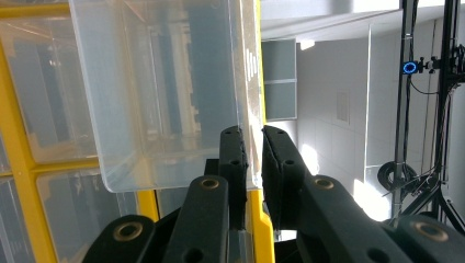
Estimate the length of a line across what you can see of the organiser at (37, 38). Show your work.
True span ≈ 11.1 cm
Edge pixels: (34, 18), (61, 160)
Span in the image = √((61 - 34)² + (160 - 18)²) = 145 px
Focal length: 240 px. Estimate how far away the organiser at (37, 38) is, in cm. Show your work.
Depth = focal length · true span / span in the image = 240 · 11.1 / 145 = 18.4 cm
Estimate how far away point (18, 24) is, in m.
0.178
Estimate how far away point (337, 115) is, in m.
2.497
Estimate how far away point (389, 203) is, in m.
1.851
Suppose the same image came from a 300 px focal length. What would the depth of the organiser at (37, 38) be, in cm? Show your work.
Depth = focal length · true span / span in the image = 300 · 11.1 / 145 = 23.0 cm
